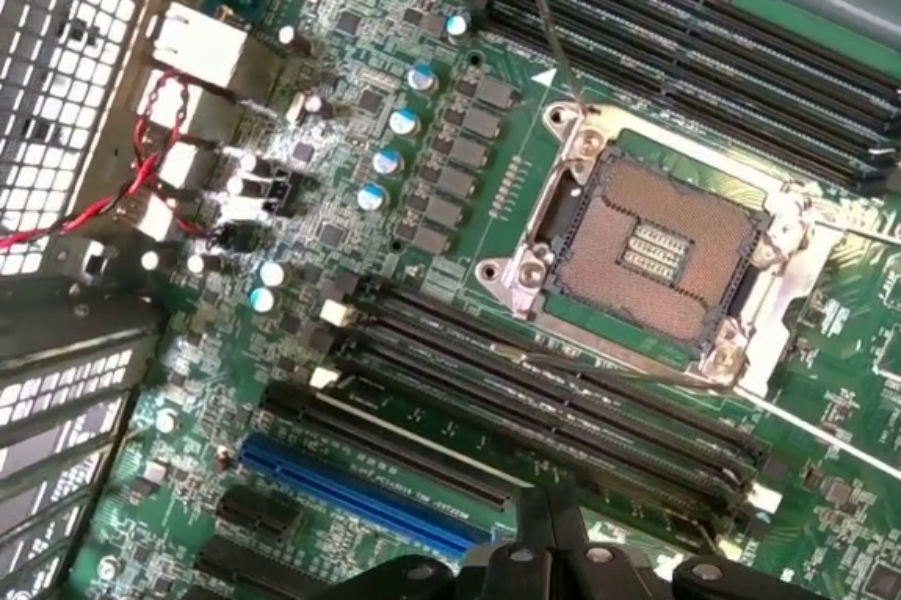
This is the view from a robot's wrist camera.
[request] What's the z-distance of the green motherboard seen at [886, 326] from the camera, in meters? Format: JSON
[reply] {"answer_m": 0.205}
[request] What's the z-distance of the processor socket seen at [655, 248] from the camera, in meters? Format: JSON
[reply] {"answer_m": 0.205}
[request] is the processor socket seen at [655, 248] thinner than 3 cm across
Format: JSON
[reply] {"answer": false}
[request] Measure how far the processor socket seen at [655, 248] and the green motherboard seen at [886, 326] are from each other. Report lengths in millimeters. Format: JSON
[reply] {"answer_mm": 82}
